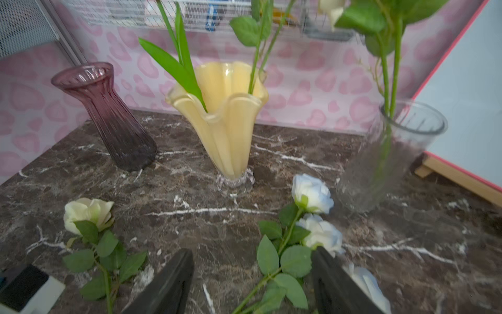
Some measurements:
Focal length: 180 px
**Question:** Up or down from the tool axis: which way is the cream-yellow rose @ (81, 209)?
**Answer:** Down.

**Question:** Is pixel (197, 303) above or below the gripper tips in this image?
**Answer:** Below.

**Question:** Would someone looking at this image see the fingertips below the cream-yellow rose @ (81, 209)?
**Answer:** Yep.

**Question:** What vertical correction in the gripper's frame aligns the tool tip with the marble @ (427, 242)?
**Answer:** Down by 183 mm.

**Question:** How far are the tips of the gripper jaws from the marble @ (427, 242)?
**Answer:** About 404 mm.

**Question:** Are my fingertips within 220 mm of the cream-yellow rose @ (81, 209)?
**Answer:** Nope.

